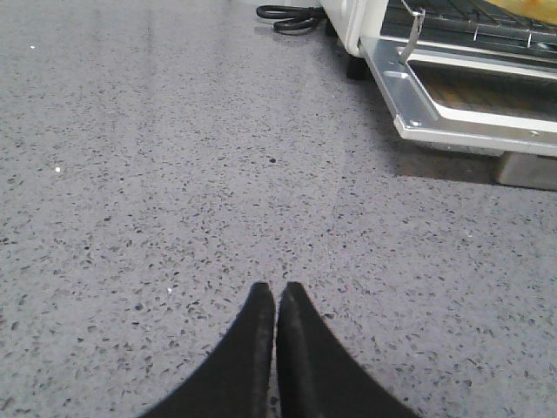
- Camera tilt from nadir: 53 degrees
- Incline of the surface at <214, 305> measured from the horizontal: 0 degrees
